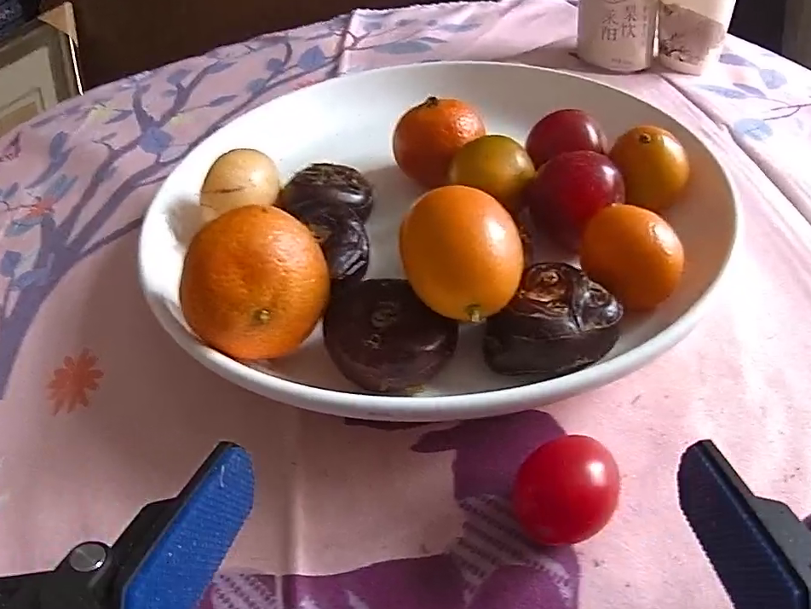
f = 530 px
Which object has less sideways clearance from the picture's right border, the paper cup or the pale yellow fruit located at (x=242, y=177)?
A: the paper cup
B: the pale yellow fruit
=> A
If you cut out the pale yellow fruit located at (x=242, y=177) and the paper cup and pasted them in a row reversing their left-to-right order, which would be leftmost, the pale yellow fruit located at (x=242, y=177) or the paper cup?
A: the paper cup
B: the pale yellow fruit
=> A
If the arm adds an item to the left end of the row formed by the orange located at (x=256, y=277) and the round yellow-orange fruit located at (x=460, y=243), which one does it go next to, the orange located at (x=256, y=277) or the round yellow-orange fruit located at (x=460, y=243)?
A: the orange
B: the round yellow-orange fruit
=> A
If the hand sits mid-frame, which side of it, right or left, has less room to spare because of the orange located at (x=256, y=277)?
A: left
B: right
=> A
